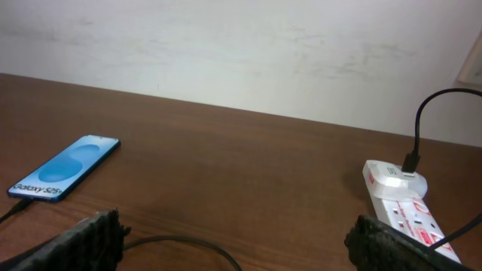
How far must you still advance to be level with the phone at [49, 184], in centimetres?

20.3 centimetres

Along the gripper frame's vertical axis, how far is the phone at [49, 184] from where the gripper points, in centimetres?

down 13.1 centimetres

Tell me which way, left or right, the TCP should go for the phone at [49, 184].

left

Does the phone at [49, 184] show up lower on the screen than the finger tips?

no

